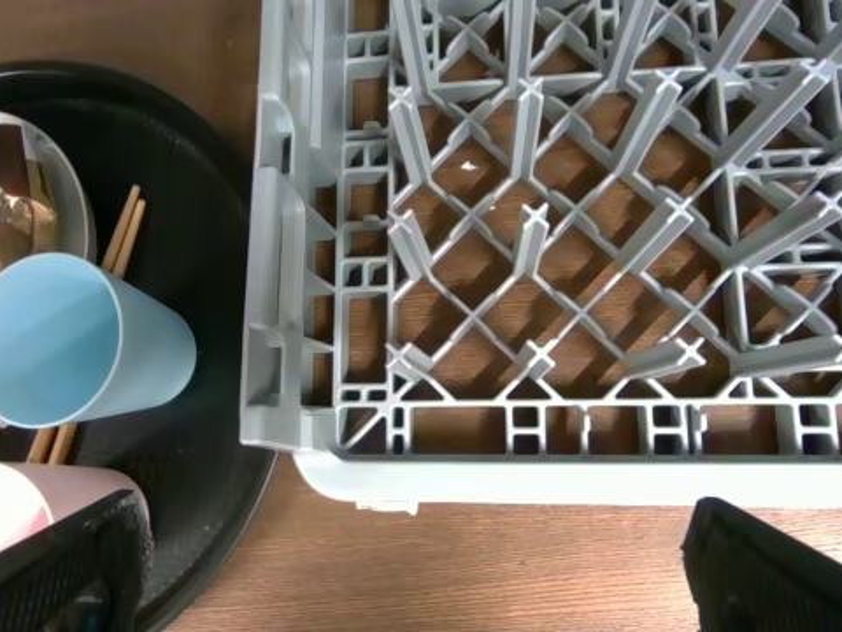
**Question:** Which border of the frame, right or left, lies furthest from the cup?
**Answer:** Right

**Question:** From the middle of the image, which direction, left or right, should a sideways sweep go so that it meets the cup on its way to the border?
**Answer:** Left

